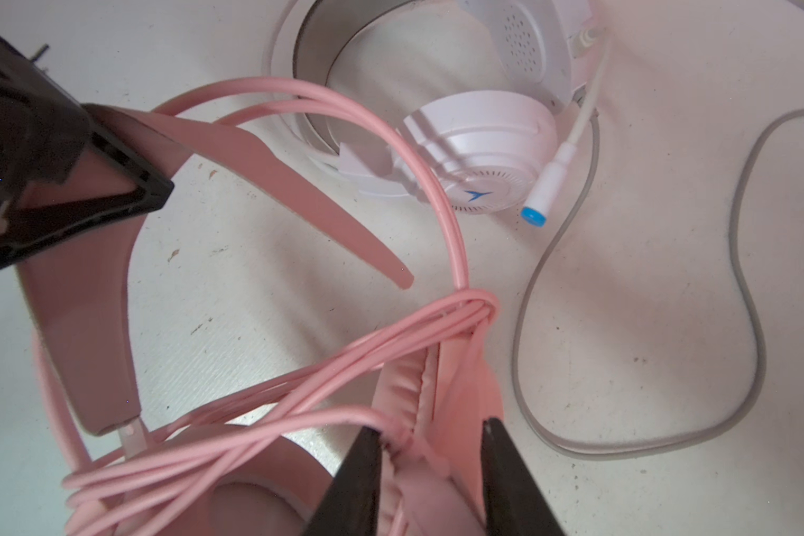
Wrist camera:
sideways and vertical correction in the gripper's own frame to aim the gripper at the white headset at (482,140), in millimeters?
Move the gripper 27 mm right and 48 mm up.

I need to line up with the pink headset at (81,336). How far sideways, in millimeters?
Maybe 138 mm left.

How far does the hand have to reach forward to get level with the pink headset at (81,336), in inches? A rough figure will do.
The pink headset at (81,336) is 2 in ahead.

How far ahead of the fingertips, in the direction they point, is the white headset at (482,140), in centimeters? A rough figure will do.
11 cm forward.

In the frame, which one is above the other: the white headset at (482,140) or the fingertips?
In the frame, the white headset at (482,140) is above the fingertips.

